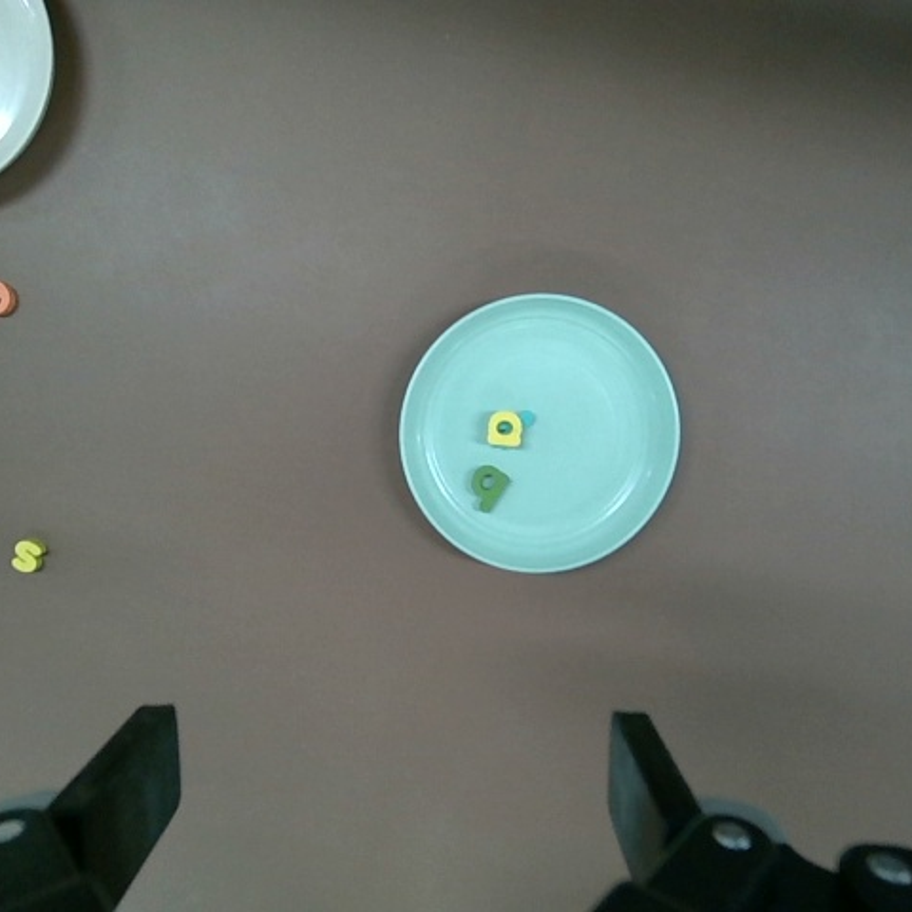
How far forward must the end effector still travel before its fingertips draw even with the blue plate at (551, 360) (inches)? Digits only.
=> 15.0
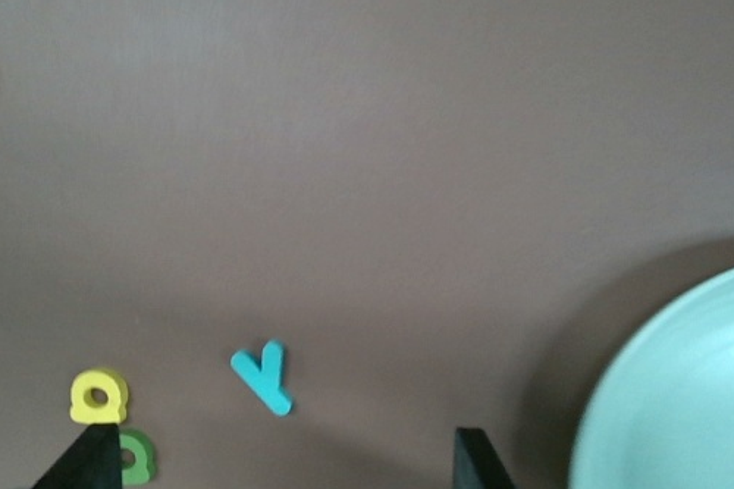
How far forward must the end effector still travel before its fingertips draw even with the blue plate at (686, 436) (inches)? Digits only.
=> 2.8
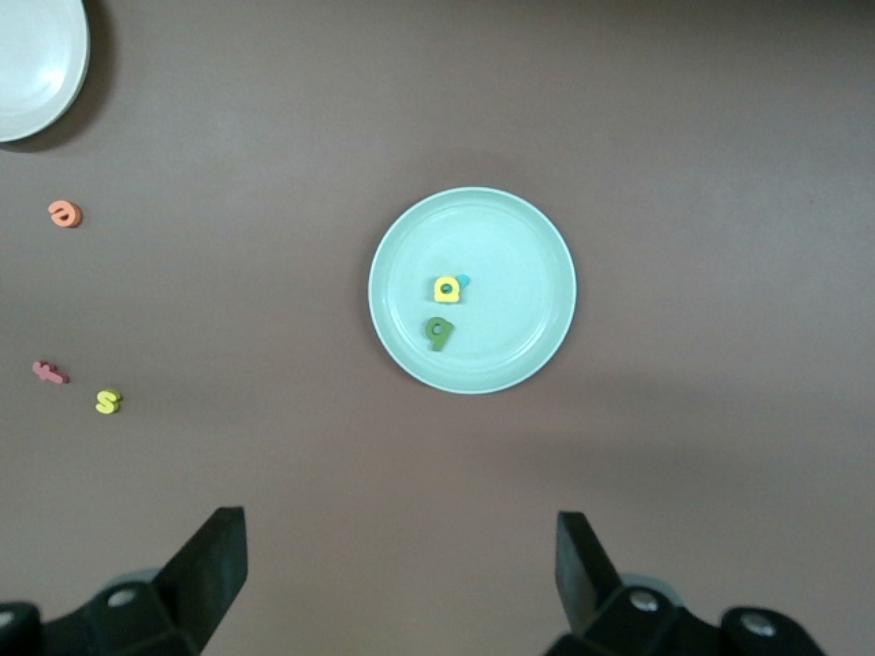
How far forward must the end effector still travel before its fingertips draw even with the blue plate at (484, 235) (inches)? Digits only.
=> 14.4
